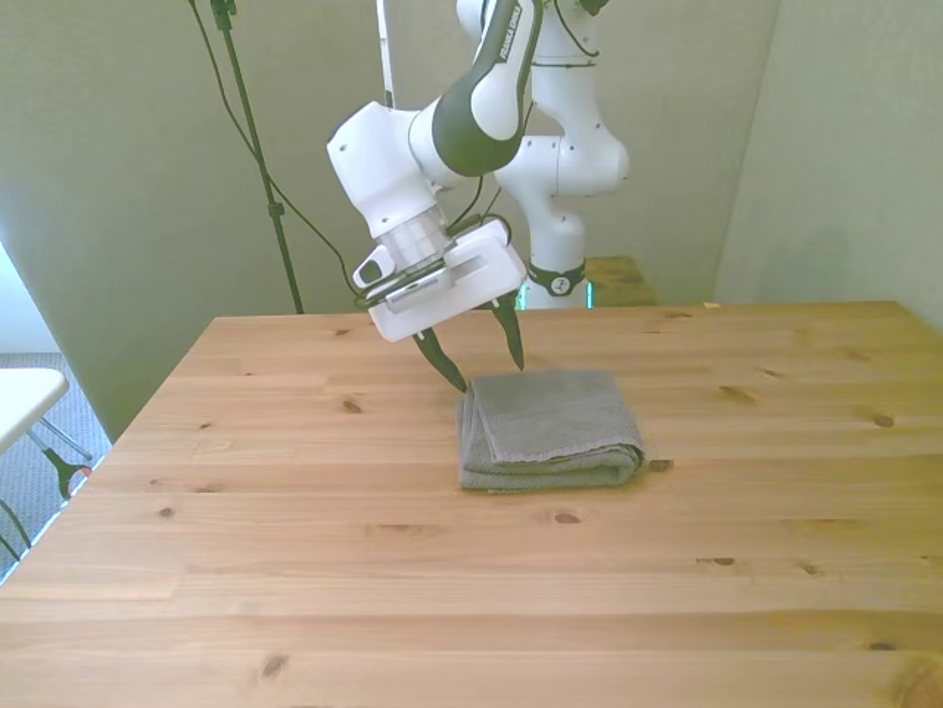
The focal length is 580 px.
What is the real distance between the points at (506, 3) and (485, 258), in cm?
28.0
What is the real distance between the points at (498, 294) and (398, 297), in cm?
12.5
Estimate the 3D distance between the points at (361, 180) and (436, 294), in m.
0.154
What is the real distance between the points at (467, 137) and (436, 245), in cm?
12.2
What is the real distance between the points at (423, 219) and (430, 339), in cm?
15.7
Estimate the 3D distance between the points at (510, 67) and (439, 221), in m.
0.181
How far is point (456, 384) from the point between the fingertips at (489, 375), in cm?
4.5
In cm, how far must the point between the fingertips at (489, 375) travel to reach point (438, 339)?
8.0
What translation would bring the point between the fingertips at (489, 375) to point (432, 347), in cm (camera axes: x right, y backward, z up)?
-7.3, 1.0, 3.6
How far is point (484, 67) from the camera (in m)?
0.610
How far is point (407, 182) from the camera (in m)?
0.642
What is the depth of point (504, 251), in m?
0.656
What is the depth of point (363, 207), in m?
0.651
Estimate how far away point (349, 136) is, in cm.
61.9
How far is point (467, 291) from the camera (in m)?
0.685
